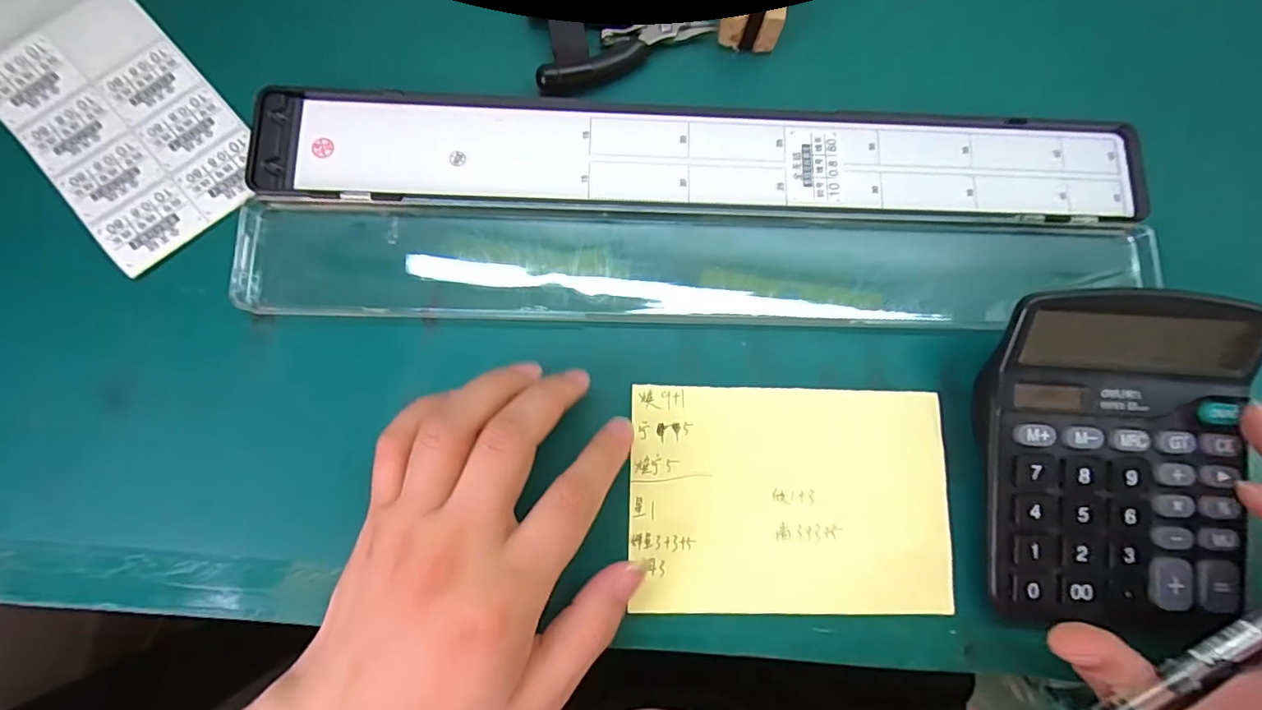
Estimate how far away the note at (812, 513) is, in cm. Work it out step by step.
Opposite edges: (629, 499), (947, 499)
Actual span ≈ 14.9 cm
Span in pixels = 947 − 629 = 318 px
Focal length ≈ 540 px
Distance from the camera = focal length × actual span / span in pixels = 540 × 14.9 / 318 = 25.3 cm
